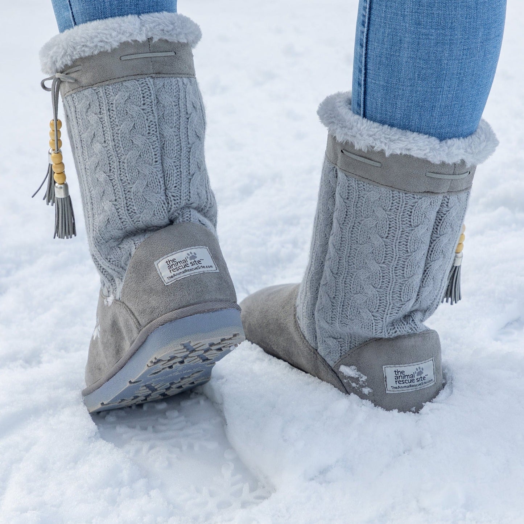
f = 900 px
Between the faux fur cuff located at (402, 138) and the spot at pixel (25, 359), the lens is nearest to the faux fur cuff located at (402, 138).
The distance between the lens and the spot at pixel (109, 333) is 77.0 cm.
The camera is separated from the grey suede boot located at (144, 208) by 73.1 cm.
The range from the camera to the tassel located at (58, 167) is 77.9 cm.
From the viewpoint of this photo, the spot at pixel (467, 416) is 75.4 cm away.
